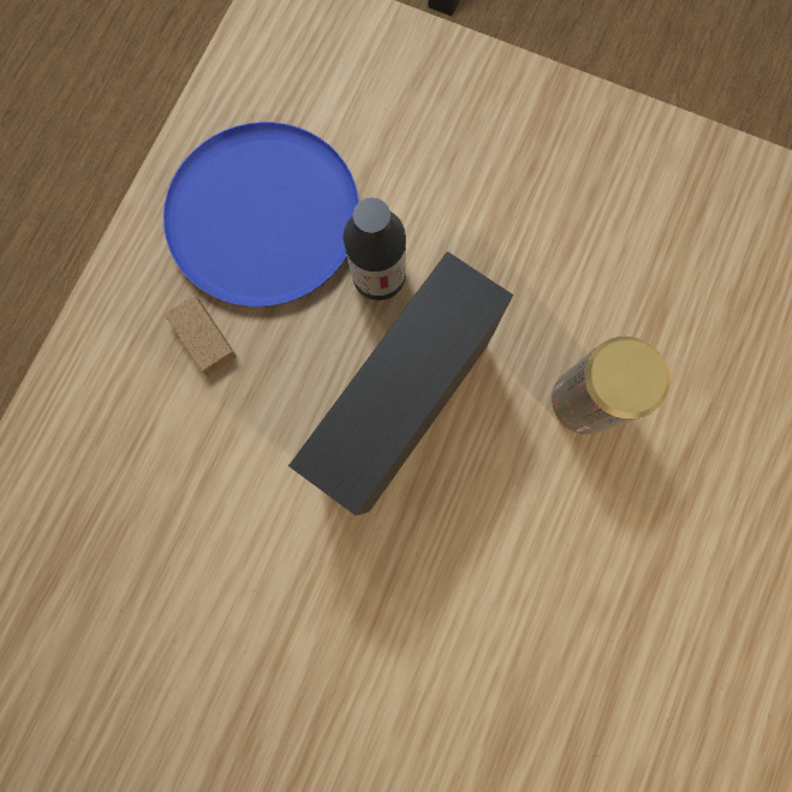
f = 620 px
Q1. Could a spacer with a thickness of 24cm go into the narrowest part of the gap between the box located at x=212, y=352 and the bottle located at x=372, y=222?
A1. No.

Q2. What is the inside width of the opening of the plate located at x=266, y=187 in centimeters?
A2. 20

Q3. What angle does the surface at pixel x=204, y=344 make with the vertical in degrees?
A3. 90

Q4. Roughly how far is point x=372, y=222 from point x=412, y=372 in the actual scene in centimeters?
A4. 13

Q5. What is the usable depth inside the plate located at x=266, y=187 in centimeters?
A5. 1

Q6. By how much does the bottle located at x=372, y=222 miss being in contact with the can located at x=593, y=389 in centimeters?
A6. 18

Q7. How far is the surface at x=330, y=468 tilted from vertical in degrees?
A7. 90

